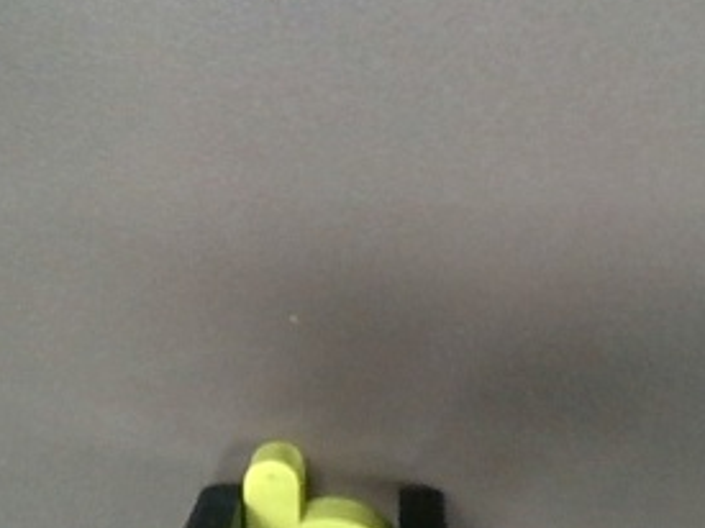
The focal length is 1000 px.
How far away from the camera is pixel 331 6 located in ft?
0.475

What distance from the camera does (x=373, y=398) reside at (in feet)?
0.516

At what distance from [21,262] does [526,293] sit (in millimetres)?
79

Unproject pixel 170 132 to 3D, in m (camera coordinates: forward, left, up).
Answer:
(0.151, 0.028, 0.020)

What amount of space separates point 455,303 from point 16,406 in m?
0.072

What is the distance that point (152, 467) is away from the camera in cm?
16.3

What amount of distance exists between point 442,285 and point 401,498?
0.033m

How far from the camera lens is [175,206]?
0.503 ft

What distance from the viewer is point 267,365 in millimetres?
158

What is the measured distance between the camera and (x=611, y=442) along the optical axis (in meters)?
0.156

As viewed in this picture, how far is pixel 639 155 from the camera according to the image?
146 mm

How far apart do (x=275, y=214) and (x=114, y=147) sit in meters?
0.027

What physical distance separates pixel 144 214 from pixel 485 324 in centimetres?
5.5

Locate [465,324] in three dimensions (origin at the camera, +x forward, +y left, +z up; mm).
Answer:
(153, -17, -9)

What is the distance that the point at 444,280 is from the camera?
0.500ft

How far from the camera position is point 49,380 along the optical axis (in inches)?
6.34

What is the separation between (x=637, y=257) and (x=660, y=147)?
0.017 meters

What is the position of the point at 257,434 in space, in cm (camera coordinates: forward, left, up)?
(16.0, 1.5, -2.7)
